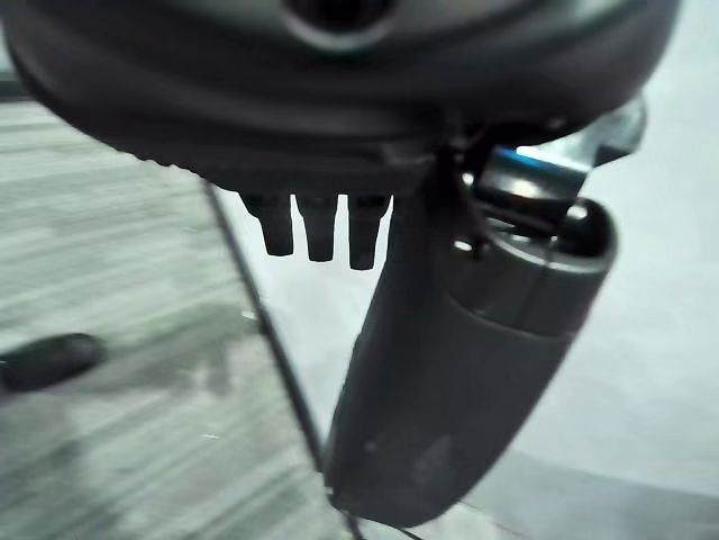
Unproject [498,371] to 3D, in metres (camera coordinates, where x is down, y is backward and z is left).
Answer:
(0.019, -0.071, -0.029)

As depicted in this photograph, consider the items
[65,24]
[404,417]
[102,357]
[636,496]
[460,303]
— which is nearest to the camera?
[65,24]

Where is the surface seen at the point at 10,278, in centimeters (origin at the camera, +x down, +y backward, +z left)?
(-0.6, -51.8, 54.4)

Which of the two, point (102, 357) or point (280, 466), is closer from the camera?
point (102, 357)

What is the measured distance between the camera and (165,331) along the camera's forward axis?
0.622 metres

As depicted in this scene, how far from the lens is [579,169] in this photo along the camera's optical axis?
53 millimetres

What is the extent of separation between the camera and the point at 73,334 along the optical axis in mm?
547

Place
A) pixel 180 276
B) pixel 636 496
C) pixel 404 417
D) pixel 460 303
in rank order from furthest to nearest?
pixel 180 276
pixel 636 496
pixel 404 417
pixel 460 303

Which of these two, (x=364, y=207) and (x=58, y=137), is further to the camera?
(x=58, y=137)

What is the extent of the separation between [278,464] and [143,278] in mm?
443

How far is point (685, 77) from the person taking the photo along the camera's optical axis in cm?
15.3

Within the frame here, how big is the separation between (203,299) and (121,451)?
0.281 metres

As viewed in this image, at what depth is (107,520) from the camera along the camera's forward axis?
1.692ft

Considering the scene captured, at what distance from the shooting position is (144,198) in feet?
2.158

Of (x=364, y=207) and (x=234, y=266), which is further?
(x=234, y=266)

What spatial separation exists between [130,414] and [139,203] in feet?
1.264

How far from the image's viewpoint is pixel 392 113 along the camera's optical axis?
0.158ft

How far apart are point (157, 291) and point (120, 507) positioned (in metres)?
0.352

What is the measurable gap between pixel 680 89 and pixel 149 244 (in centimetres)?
73.6

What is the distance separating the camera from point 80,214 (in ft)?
1.945

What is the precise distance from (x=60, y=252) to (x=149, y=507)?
0.447 meters

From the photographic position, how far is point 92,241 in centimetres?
59.4

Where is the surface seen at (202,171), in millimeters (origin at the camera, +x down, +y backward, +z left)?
(-21, -64, 30)
